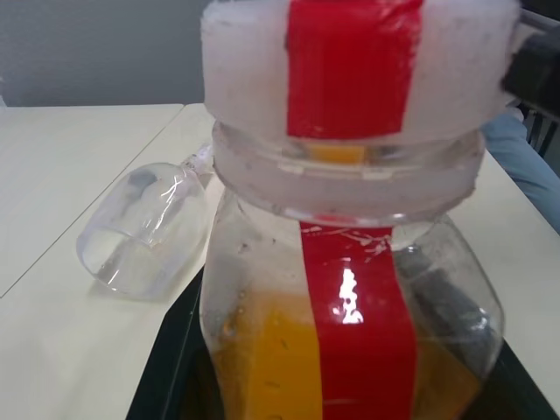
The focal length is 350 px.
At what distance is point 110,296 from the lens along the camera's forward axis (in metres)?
0.226

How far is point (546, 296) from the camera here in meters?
0.208

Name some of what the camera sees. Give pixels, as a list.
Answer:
- wine glass (150,233)
- drink (280,359)

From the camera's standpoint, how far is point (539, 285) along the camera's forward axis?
0.216 m

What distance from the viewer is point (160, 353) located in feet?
0.202

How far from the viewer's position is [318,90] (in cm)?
6.5

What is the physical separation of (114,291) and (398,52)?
0.749ft

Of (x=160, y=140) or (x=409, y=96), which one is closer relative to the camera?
(x=409, y=96)

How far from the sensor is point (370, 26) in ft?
0.193

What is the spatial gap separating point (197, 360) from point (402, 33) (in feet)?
0.221

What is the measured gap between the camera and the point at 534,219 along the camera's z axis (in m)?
0.272

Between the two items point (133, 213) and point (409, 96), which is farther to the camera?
point (133, 213)

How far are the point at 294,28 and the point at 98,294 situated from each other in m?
0.225

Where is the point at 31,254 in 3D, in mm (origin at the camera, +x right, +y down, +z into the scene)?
(-193, 32, 266)

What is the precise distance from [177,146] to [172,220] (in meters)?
0.219

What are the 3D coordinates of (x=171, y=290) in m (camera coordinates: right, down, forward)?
(-0.072, 0.051, 0.228)

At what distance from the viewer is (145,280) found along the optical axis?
0.737 ft

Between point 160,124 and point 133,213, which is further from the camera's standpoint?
point 160,124
